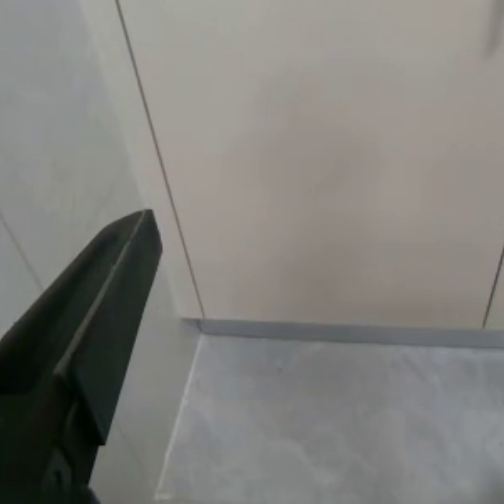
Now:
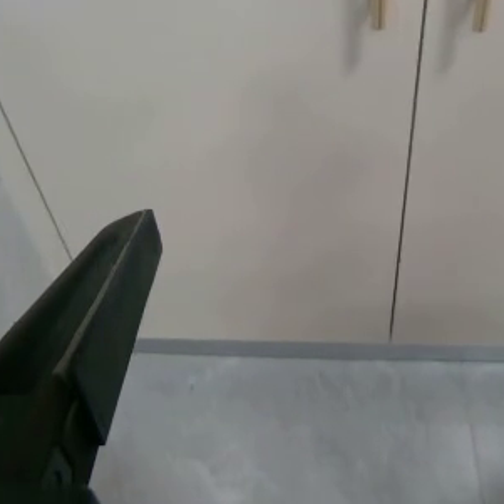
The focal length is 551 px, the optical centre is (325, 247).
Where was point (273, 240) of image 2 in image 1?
[387, 223]
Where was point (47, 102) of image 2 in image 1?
[190, 84]
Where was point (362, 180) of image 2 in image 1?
[484, 164]
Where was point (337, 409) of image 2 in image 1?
[425, 394]
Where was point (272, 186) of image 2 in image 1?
[394, 170]
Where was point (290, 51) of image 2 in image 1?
[435, 35]
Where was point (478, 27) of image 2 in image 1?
out of view
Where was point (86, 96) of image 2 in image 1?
[229, 78]
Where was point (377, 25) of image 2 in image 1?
out of view
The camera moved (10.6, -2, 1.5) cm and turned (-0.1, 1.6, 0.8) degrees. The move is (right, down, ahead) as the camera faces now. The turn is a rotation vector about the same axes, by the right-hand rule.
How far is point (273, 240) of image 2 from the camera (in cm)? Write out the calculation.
Same point in image 1: (387, 223)
Lens distortion: small
With the camera's turn undone = (387, 223) rotated by (0.1, -1.6, -0.8) degrees = (371, 221)
Shift in x = 371 − 273 = 98 px
Pixels from centre = 371 − 325 = 46 px
Depth = (focal length × move right − pixels from centre × move ahead) ÷ shift = (551 × 10.6 − 46 × 1.5) ÷ 98 = (5840.6 − 69) ÷ 98 = 5771.6 ÷ 98 = 58.9 cm
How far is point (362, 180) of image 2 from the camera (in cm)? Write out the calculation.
Same point in image 1: (484, 164)
Lens distortion: small
With the camera's turn undone = (484, 164) rotated by (0.1, -1.6, -0.8) degrees = (466, 162)
Shift in x = 466 − 362 = 104 px
Pixels from centre = 466 − 325 = 141 px
Depth = (focal length × move right − pixels from centre × move ahead) ÷ shift = (551 × 10.6 − 141 × 1.5) ÷ 104 = (5840.6 − 211.5) ÷ 104 = 5629.1 ÷ 104 = 54.1 cm
